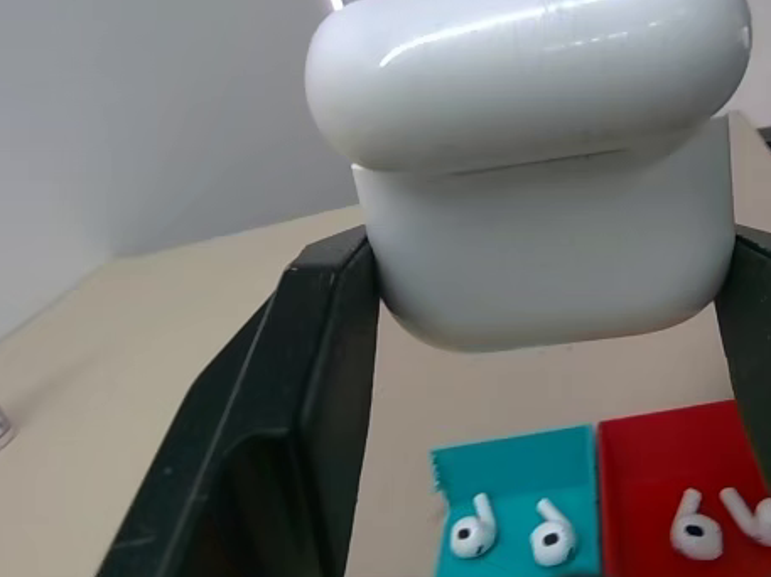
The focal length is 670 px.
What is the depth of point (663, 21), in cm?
6.8
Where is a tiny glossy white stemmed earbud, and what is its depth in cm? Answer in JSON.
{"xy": [695, 533], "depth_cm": 23.1}
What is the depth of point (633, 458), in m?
0.264
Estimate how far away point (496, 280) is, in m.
0.088
